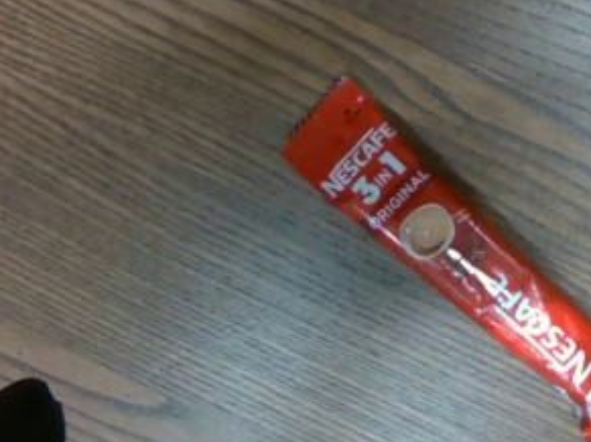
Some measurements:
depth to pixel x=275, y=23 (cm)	20.9
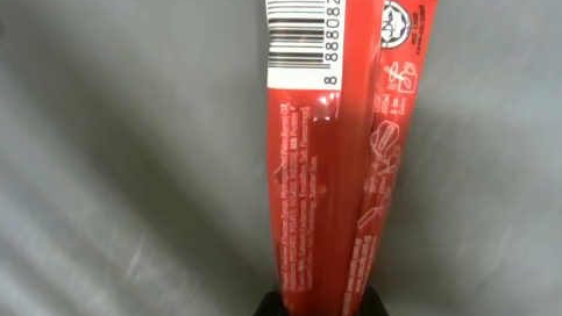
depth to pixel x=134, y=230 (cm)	9.6
